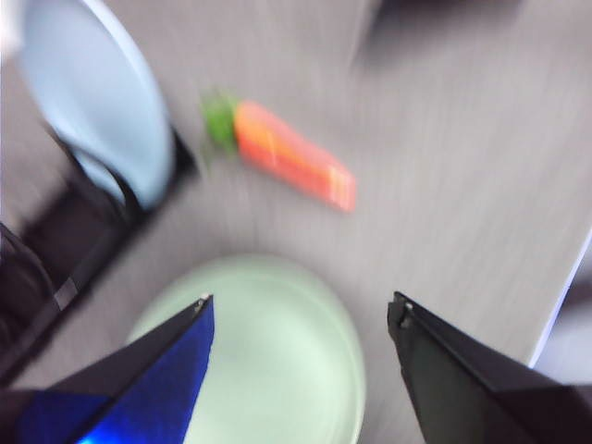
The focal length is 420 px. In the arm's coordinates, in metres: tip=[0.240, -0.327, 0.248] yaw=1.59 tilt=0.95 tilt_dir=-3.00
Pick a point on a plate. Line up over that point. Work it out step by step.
Plate: at (277, 360)
Going straight down, the gripper lands at: (356, 419)
Gap right in the image ≈ -0.062 m
Gap up in the image ≈ 0.047 m
Image right, in the arm's axes = (cos(yaw), sin(yaw)) = (cos(1.59), sin(1.59)) = (-0.019, 1.000)
Image up, in the arm's axes = (-sin(yaw), cos(yaw)) = (-1.000, -0.019)
Move = gap right × image right + gap up × image up = -0.062 × (-0.019, 1.000) + 0.047 × (-1.000, -0.019) = (-0.046, -0.063) m
Target = tip + move = (0.240, -0.327) + (-0.046, -0.063) = (0.194, -0.390) m
Distance to move = √((-0.046)² + (-0.063)²) = 0.078 m
Lined up to begin with (within 0.02 m)? 0.078 ≥ 0.02, so no
